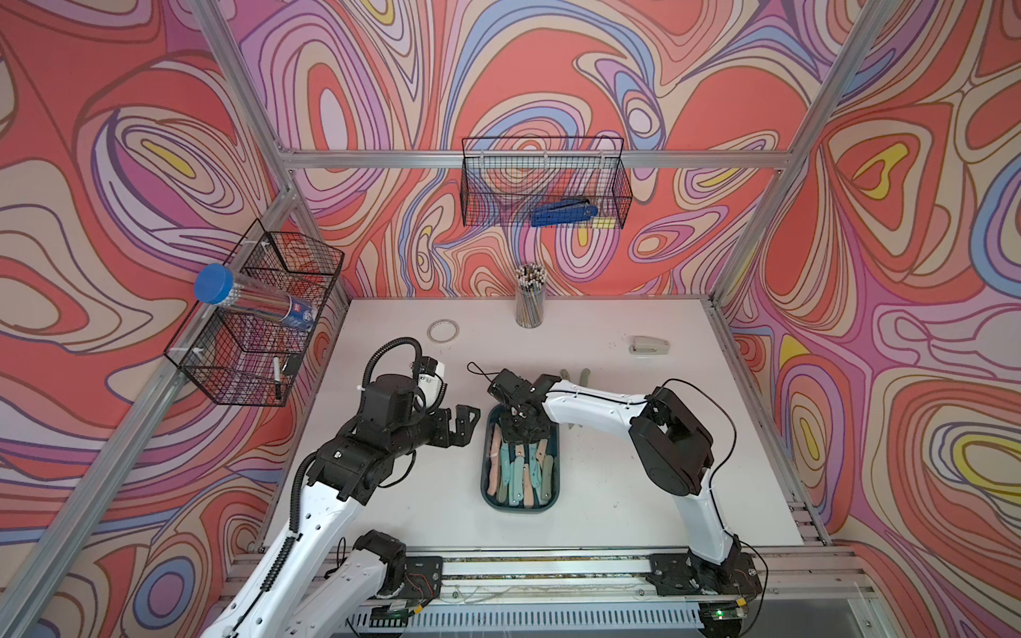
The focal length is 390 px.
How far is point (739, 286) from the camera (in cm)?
116.7
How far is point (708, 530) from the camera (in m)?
0.602
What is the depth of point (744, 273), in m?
1.142
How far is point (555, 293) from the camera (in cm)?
126.3
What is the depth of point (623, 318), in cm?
118.7
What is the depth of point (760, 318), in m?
1.076
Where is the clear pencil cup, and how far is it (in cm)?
(530, 279), 102.3 cm
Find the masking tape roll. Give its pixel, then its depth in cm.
(458, 330), 114.7 cm
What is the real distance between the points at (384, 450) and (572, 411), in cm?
28.8
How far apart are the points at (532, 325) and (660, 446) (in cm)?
66.9
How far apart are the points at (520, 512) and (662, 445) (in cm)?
42.3
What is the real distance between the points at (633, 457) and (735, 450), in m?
0.392
